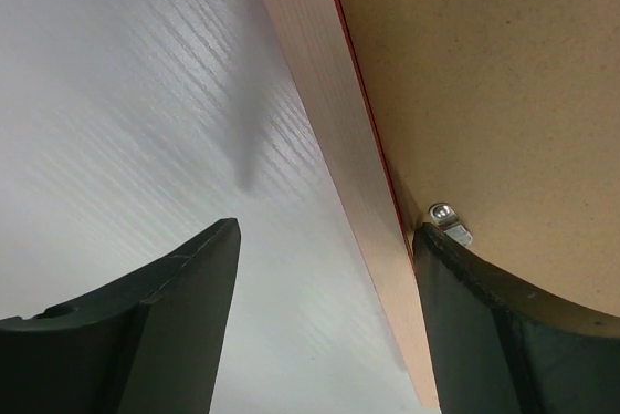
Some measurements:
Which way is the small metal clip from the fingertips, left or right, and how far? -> From here, 0.042 m to the right.
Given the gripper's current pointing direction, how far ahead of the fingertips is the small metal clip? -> 0.005 m in the pointing direction.
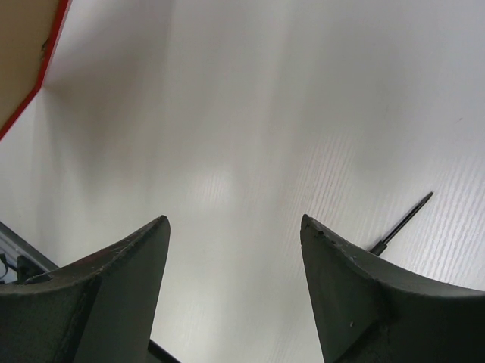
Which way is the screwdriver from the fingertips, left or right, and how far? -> From here, 0.144 m to the right.
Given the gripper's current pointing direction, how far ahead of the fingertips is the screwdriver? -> 0.063 m in the pointing direction.
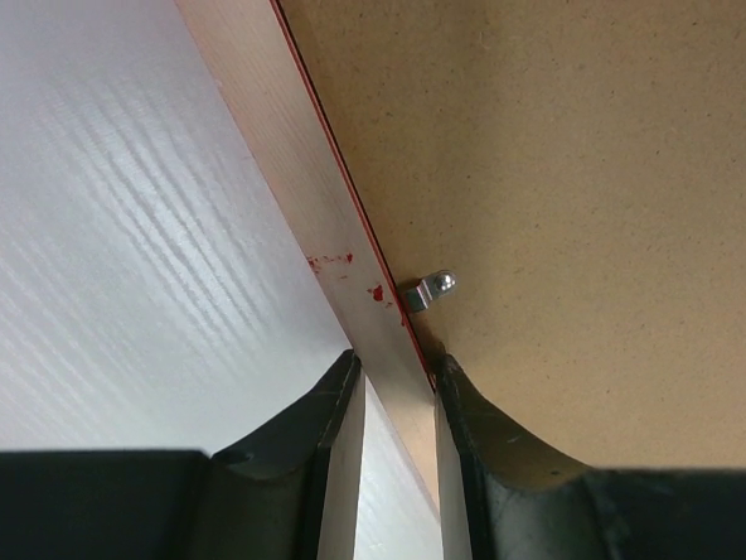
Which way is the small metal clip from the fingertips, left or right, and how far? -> From here, 0.013 m to the right.
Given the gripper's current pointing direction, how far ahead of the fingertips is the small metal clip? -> 0.014 m in the pointing direction.
